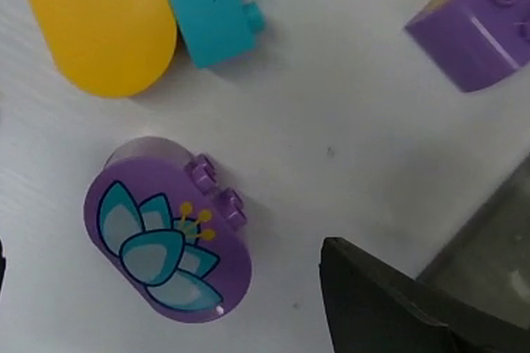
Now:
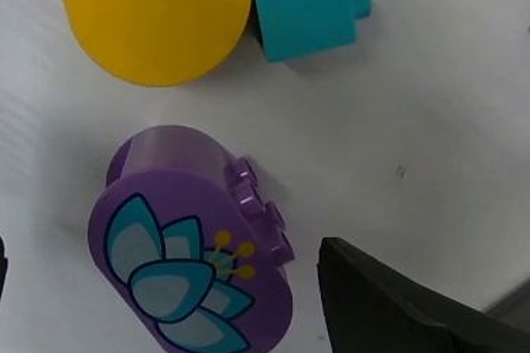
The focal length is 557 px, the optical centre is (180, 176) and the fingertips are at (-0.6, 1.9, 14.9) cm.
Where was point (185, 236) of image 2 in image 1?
[158, 210]
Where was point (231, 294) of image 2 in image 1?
[200, 255]
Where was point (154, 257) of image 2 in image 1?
[136, 231]
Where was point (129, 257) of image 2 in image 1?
[117, 233]
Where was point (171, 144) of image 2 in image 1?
[143, 146]
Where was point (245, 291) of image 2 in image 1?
[210, 251]
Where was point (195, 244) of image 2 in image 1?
[166, 216]
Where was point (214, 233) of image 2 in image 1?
[179, 205]
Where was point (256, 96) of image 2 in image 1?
[203, 105]
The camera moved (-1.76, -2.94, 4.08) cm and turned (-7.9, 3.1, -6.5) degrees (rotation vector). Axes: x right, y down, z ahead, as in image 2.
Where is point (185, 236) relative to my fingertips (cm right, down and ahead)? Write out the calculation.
Same point in image 1: (158, 210)
Lens distortion: small
Without the rotation = (158, 210) rotated by (7.9, -3.1, 6.5) degrees = (128, 129)
Parallax in y = 129 - 236 = -107 px
Pixels from centre = 129 - 176 = -47 px
Depth = (focal length * move down - pixels from centre * move ahead) / parallax = (557 * (-2.94) - (-47) * 4.08) / (-107) = (-1637.58 - (-191.76)) / (-107) = -1445.82 / (-107) = 13.5 cm
Right of the camera = (x - centre x) * depth / focal length = (185 - 180) * 13.5 / 557 = 0.1 cm
Down from the camera = (y - centre y) * depth / focal length = (236 - 176) * 13.5 / 557 = 1.5 cm
From the fingertips = (right, down, depth) - fingertips = (0.1, 1.5, 13.5) - (-0.6, 1.9, 14.9) = (0.7, -0.4, -1.4) cm
Is that point where the fingertips would close? maybe
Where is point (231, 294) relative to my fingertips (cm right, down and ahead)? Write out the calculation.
Same point in image 1: (200, 255)
Lens distortion: small
Without the rotation = (200, 255) rotated by (7.9, -3.1, 6.5) degrees = (165, 178)
Parallax in y = 178 - 294 = -116 px
Pixels from centre = 178 - 176 = 2 px
Depth = (focal length * move down - pixels from centre * move ahead) / parallax = (557 * (-2.94) - 2 * 4.08) / (-116) = (-1637.58 - 8.16) / (-116) = -1645.74 / (-116) = 14.2 cm
Right of the camera = (x - centre x) * depth / focal length = (231 - 180) * 14.2 / 557 = 1.3 cm
Down from the camera = (y - centre y) * depth / focal length = (294 - 176) * 14.2 / 557 = 3.0 cm
From the fingertips = (right, down, depth) - fingertips = (1.3, 3.0, 14.2) - (-0.6, 1.9, 14.9) = (1.9, 1.1, -0.7) cm
Is that point where the fingertips would close? yes
